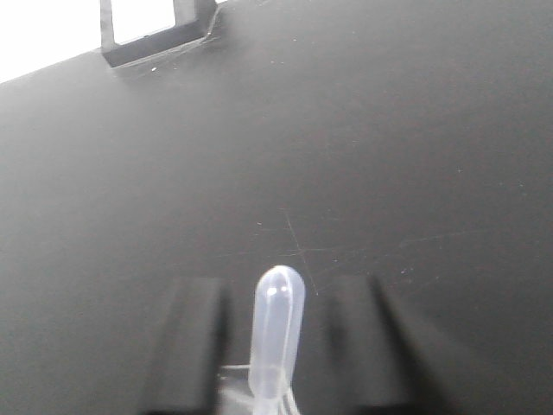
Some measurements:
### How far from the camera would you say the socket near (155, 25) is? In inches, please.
20.7in

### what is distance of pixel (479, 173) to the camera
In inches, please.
9.8in

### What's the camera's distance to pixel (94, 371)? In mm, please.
255mm

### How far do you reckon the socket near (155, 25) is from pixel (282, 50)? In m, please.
0.188m

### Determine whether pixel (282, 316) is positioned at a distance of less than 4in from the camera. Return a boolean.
false

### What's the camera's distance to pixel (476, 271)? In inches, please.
8.4in

